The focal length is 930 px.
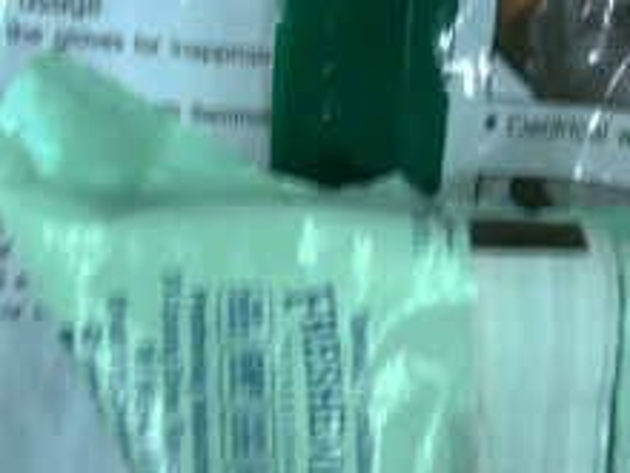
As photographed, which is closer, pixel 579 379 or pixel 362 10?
pixel 579 379

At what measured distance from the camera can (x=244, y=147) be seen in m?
0.115

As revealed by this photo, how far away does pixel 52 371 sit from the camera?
0.397 ft

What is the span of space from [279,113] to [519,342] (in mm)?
48

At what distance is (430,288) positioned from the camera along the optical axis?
7.9 cm

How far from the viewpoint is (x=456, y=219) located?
8.3 centimetres

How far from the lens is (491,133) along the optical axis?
11.0 cm

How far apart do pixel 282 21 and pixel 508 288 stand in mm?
49

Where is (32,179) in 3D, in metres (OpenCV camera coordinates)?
(-0.024, -0.005, 0.093)

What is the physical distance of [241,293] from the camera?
0.083m

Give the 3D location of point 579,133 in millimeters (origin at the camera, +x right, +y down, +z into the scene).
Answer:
(31, -12, 107)

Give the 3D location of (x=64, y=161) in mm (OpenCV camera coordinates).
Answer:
(-22, -7, 93)

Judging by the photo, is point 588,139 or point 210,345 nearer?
point 210,345

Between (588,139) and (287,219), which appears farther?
(588,139)

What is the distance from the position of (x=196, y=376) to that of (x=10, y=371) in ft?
0.146

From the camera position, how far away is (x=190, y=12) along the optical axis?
0.113 metres

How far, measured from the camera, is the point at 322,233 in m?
0.082

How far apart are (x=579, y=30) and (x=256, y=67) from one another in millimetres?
38

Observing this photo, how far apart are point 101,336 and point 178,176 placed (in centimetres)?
1.7

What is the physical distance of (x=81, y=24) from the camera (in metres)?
0.115
